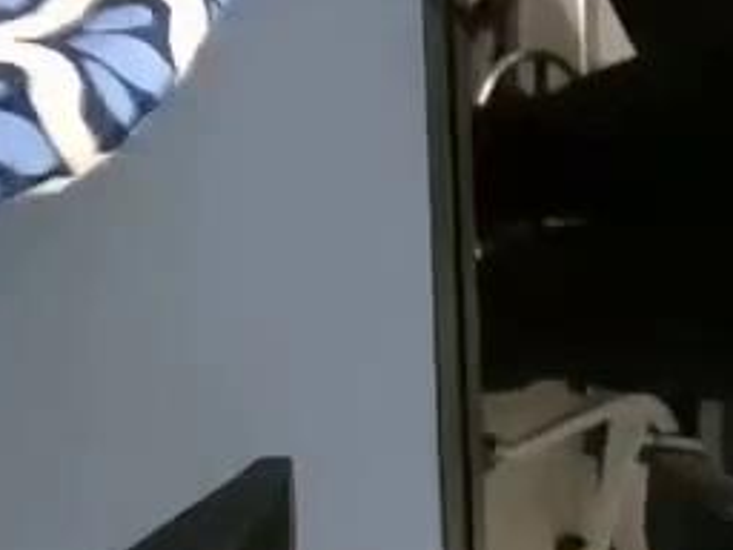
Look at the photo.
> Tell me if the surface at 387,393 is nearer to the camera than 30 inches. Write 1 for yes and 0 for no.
1
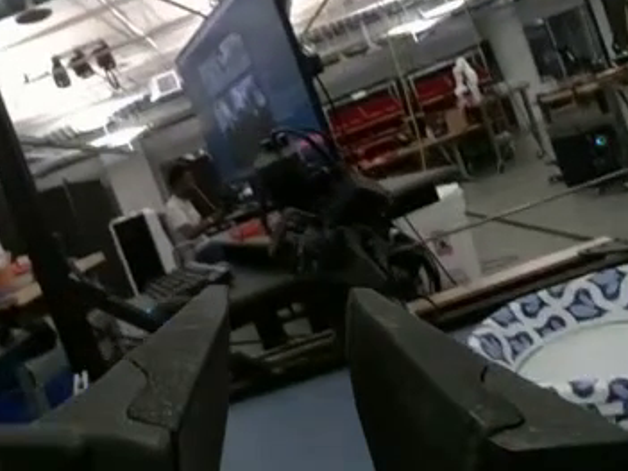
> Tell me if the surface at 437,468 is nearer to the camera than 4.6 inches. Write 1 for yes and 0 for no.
1
